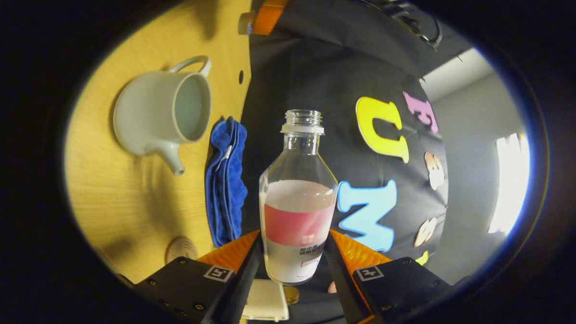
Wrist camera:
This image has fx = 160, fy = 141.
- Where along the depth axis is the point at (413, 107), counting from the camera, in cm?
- 62.1 centimeters
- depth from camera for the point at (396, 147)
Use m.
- 0.595 meters
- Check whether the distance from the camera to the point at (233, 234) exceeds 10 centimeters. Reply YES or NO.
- YES
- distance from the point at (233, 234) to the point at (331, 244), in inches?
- 9.3 inches
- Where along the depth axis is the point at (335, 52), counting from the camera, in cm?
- 51.0 centimeters
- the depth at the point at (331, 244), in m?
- 0.107 meters
